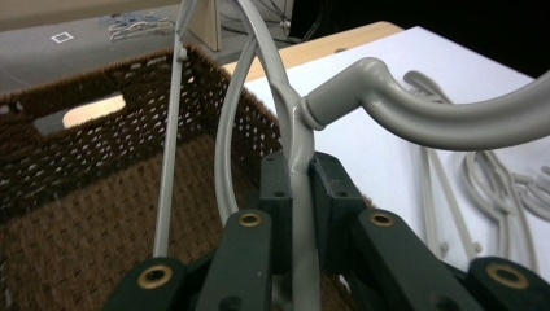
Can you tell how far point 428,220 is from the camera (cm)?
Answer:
That's 32.7 centimetres.
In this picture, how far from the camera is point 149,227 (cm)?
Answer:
Point 149,227 sits about 28.4 centimetres away.
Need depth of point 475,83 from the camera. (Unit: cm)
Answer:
Roughly 55.0 centimetres from the viewpoint.
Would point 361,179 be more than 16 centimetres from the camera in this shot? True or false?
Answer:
True.
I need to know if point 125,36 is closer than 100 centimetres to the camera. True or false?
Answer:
False.
